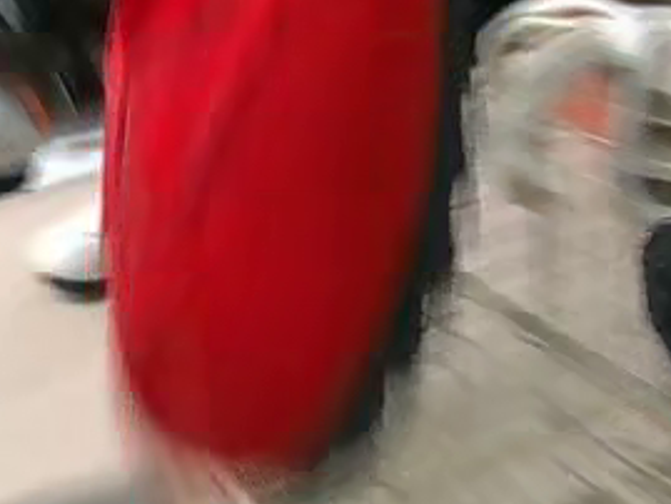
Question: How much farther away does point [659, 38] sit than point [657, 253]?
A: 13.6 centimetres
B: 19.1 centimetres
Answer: A: 13.6 centimetres

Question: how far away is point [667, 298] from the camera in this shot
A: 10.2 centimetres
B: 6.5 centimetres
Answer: A: 10.2 centimetres

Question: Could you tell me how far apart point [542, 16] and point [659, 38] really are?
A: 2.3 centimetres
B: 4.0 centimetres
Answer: B: 4.0 centimetres

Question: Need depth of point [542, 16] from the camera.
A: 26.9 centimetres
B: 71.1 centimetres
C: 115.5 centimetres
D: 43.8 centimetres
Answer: A: 26.9 centimetres

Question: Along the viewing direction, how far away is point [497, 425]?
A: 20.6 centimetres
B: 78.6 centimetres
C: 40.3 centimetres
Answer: C: 40.3 centimetres

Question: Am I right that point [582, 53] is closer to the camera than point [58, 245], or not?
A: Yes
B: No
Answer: A: Yes

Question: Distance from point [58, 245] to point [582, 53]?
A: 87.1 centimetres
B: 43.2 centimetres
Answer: B: 43.2 centimetres

